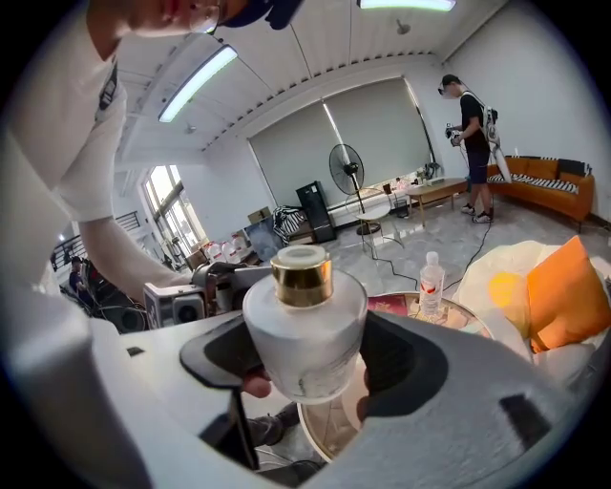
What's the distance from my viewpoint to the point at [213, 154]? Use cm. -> About 281.1 centimetres
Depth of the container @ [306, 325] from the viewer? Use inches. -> About 2.5 inches
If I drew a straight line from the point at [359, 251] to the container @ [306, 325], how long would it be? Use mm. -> About 1945 millimetres
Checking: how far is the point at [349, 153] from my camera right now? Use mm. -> About 2254 millimetres
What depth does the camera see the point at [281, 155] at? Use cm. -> About 274.5 centimetres
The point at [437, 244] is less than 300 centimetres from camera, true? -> Yep
